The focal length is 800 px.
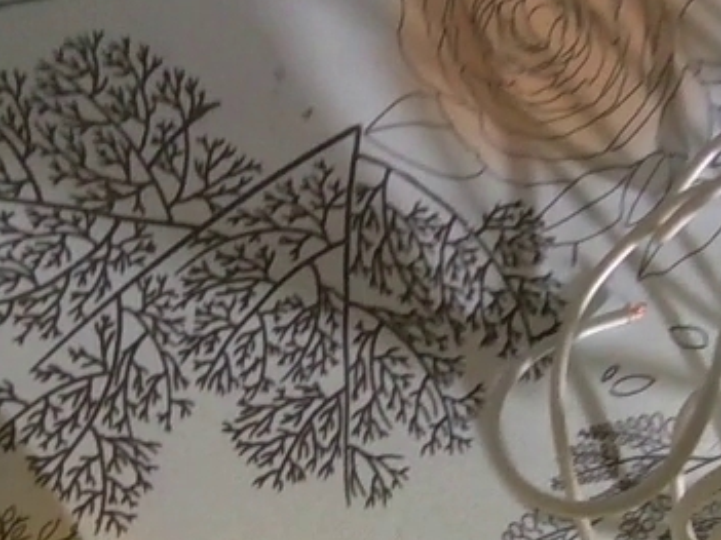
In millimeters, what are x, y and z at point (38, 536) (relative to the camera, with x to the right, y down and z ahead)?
(-39, 33, 100)

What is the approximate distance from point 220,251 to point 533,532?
0.055 meters

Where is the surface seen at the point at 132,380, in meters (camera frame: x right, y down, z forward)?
(-0.028, 0.014, 0.101)

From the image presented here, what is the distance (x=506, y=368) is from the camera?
0.340 ft

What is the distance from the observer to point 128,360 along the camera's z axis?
0.330 feet

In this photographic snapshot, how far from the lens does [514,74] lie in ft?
0.343

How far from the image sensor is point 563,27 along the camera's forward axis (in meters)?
0.105

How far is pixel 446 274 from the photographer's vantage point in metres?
0.103

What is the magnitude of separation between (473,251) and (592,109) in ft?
0.082

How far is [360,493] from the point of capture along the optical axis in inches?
4.02

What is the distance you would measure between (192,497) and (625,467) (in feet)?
0.186

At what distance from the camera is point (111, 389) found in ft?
0.330

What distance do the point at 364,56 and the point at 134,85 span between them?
29 millimetres

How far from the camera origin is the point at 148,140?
0.333 ft

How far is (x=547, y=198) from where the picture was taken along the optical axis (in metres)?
0.104

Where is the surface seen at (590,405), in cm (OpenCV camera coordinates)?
(3.1, 1.8, 10.4)

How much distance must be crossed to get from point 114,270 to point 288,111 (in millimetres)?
29

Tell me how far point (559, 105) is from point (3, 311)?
7.5cm
